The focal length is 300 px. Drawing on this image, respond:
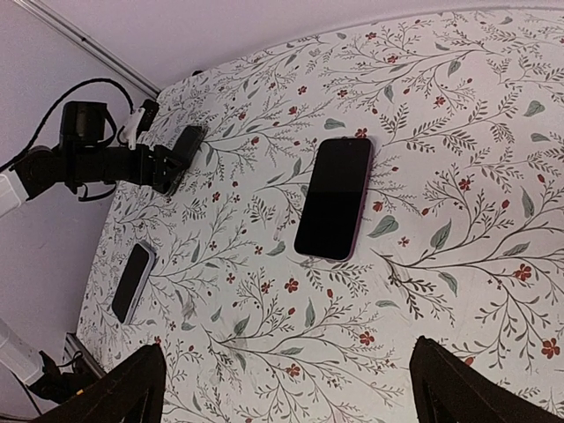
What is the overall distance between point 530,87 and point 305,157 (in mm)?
303

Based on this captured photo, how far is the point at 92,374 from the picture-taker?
478 mm

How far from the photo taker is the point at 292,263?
34.2 centimetres

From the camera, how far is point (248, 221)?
40.1 cm

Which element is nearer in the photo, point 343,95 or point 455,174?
point 455,174

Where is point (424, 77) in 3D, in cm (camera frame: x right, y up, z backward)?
(18.1, 16.9, -33.1)

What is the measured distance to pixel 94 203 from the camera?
69.4cm

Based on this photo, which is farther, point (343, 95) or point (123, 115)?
point (123, 115)

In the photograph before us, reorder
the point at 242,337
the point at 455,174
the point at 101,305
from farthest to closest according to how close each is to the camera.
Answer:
the point at 101,305
the point at 242,337
the point at 455,174

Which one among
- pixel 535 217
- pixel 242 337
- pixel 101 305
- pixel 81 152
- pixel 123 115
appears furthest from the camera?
pixel 123 115

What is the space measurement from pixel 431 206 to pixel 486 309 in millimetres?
116

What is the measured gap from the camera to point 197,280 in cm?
41.2

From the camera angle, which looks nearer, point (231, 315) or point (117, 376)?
point (117, 376)

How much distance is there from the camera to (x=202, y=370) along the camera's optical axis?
353 mm

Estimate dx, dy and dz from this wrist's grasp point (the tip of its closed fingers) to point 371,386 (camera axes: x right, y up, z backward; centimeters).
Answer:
(8.3, -11.5, -15.1)

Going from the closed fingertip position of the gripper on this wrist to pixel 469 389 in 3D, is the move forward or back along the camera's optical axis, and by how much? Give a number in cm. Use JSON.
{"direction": "back", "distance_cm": 3.4}

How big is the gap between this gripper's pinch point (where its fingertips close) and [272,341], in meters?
0.24

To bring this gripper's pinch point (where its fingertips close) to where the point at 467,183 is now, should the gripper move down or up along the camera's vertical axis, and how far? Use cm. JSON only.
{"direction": "up", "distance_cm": 7.9}

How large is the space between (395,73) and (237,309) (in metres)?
0.37

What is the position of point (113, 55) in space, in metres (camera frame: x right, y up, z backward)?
(-0.469, 0.428, -0.662)

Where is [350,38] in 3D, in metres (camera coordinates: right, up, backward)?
(0.110, 0.281, -0.429)

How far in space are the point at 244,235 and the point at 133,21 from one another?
570 mm

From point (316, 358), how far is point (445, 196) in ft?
0.69

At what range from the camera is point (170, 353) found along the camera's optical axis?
1.285ft

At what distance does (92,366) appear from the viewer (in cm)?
48.9

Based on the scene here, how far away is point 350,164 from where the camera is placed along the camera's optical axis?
1.099 feet

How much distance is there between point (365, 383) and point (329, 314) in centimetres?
8.2
